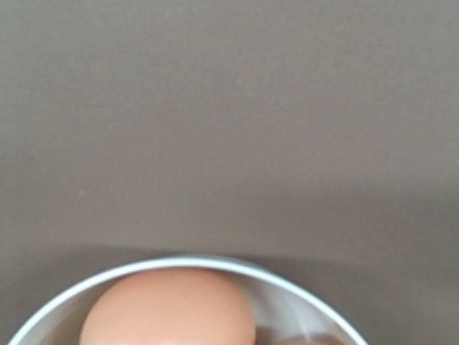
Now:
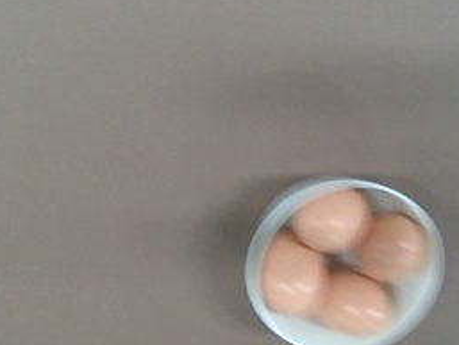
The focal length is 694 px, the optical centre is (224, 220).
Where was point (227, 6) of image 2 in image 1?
out of view
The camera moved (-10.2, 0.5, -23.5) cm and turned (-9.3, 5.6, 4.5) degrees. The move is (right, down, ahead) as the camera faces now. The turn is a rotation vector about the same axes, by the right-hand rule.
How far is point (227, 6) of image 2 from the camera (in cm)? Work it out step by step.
In image 1: out of view, so can't triangulate
Depth ≈ 41.2 cm
